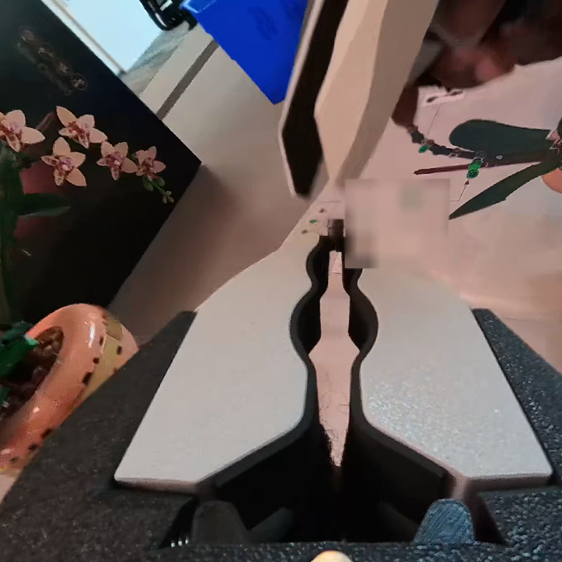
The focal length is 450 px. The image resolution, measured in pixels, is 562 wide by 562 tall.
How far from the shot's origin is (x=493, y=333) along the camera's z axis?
0.278ft

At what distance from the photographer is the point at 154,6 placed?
280.9 centimetres

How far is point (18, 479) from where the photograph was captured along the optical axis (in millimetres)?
70

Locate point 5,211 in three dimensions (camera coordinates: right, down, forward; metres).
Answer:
(-0.117, -0.032, 0.211)

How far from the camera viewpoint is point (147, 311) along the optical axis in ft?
1.133

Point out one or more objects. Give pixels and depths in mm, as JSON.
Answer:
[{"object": "open instruction booklet", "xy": [522, 254], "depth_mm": 178}]

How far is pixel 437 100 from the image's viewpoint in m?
0.277

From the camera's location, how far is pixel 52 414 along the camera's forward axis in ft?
0.660

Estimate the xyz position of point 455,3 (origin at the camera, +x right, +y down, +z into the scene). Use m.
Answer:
(0.047, -0.074, 0.112)

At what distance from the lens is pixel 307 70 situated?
14.7 cm

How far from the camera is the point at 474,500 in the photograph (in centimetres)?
6.0
